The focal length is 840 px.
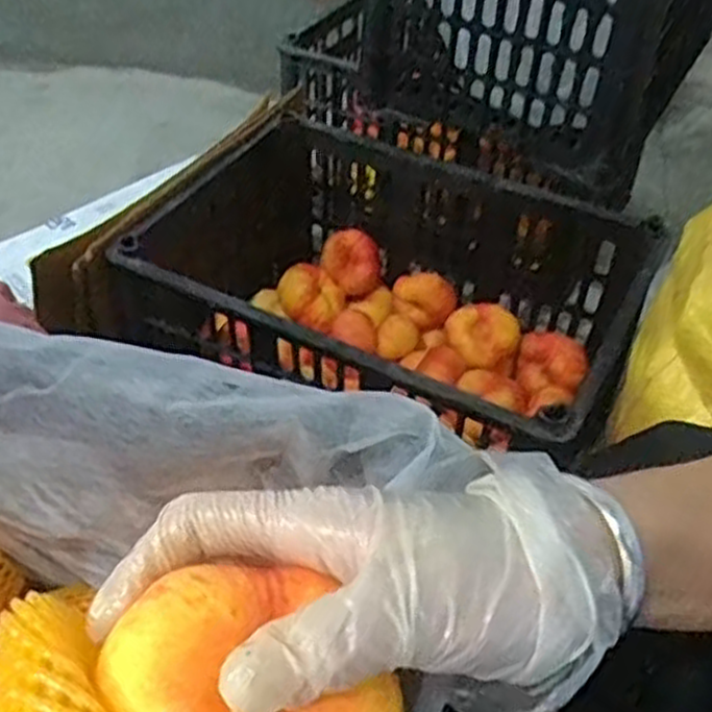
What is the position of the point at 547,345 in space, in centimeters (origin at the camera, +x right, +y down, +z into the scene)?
(23.9, -1.3, 105.5)

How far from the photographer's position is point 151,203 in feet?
3.115

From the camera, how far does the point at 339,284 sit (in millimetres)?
1135

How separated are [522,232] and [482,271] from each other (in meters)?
0.100

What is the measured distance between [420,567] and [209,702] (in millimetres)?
66

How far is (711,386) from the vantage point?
60.1 cm

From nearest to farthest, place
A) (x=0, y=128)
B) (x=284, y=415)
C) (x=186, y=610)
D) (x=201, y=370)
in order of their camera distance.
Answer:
(x=186, y=610) < (x=284, y=415) < (x=201, y=370) < (x=0, y=128)

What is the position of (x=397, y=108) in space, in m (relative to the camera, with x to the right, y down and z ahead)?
(0.057, -0.339, 1.156)

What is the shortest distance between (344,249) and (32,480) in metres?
0.759

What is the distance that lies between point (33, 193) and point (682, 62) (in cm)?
110.2

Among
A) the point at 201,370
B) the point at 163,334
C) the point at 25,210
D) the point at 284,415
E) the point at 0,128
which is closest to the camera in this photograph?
the point at 284,415

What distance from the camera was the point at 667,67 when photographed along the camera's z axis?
101.1 centimetres

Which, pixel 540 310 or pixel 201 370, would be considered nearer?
pixel 201 370

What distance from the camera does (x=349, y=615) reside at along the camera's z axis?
0.723 ft

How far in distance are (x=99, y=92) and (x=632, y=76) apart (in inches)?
48.14

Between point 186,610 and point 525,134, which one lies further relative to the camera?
point 525,134

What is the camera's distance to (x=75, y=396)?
14.69 inches

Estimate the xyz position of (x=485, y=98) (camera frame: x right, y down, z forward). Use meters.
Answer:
(0.161, -0.321, 1.054)

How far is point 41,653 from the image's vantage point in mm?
224

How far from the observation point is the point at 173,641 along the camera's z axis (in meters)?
0.224

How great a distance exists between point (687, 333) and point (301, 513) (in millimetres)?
453

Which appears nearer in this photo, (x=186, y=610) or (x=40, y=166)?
(x=186, y=610)

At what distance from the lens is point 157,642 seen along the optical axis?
22.4 cm
